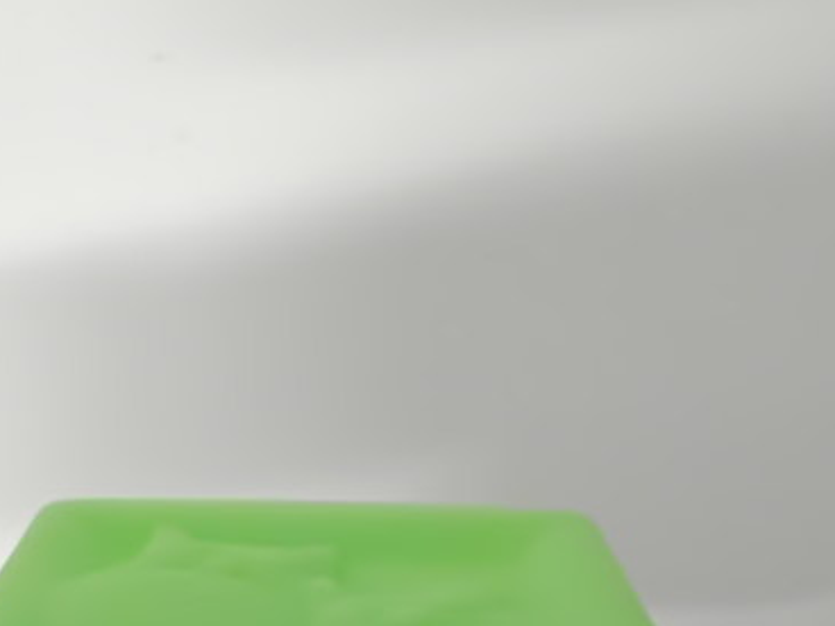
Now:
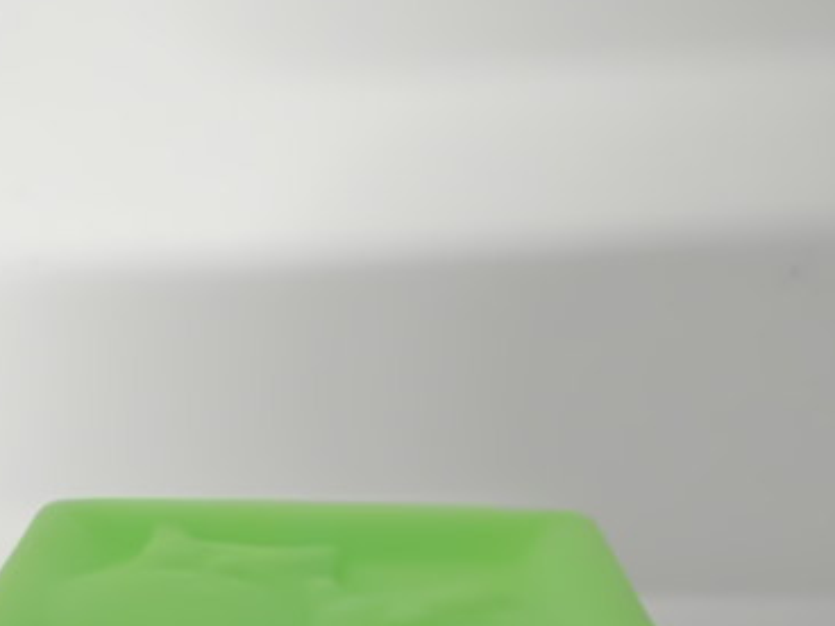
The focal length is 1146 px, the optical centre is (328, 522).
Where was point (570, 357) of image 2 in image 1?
[804, 152]
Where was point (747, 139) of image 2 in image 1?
out of view
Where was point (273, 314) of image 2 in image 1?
[454, 154]
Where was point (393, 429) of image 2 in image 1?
[605, 270]
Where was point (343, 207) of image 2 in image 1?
[524, 14]
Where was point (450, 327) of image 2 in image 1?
[660, 138]
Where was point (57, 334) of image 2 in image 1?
[214, 215]
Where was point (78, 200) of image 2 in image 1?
[221, 54]
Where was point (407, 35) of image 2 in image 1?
out of view
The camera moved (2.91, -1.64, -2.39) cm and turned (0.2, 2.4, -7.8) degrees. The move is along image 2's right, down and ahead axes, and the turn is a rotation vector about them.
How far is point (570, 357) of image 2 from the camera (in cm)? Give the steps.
Match in image 1: (804, 152)
Lens distortion: small
Without the rotation = (804, 152) rotated by (-0.2, -2.4, 7.8) degrees = (793, 226)
Shift in x = 793 − 570 = 223 px
Pixels from centre = 793 − 328 = 465 px
Depth = (focal length × move right − pixels from centre × move ahead) / shift = (1146 × 2.91 − 465 × (-2.39)) / 223 = (3334.86 − (-1111.35)) / 223 = 4446.21 / 223 = 19.9 cm
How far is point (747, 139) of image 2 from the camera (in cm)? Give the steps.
Match in image 1: out of view, so can't triangulate
Depth ≈ 19.2 cm
